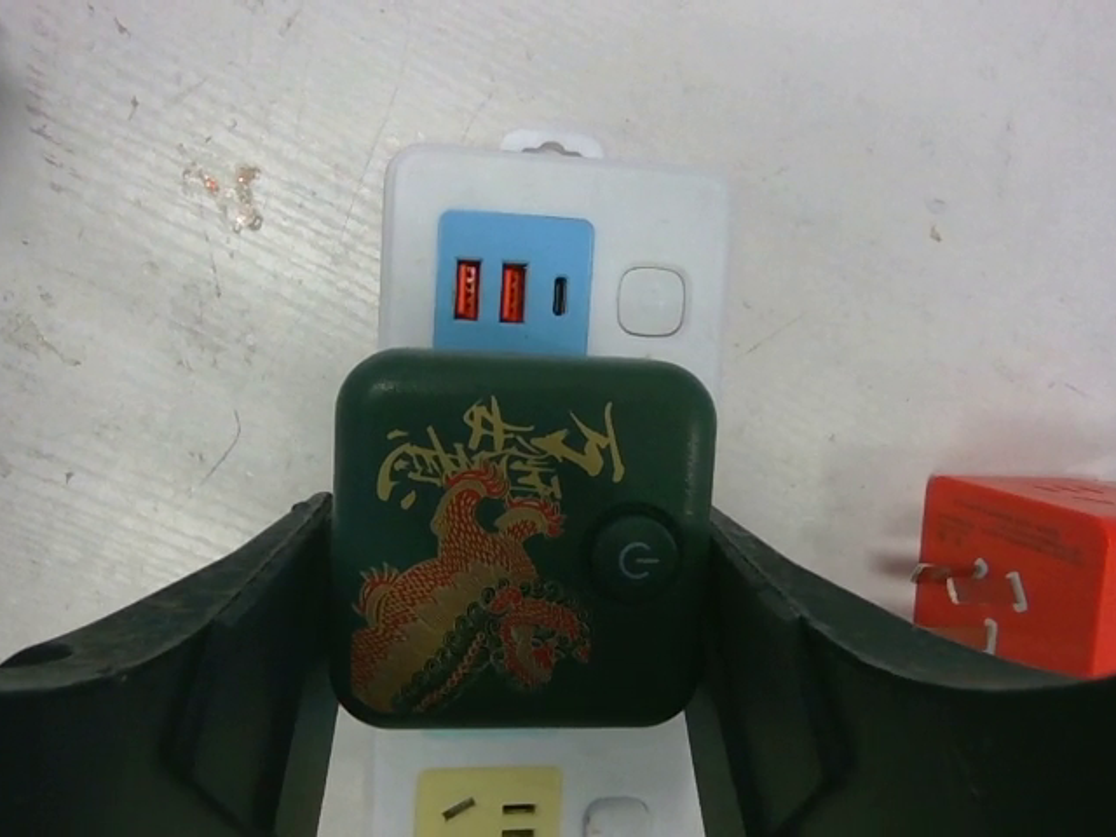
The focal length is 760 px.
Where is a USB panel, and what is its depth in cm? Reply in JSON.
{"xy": [517, 288], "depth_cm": 16.4}
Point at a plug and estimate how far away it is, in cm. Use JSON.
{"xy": [520, 539], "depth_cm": 10.9}
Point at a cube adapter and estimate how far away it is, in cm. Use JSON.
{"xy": [1092, 567], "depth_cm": 16.1}
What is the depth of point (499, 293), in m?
0.16
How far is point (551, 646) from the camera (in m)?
0.11
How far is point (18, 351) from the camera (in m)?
0.18
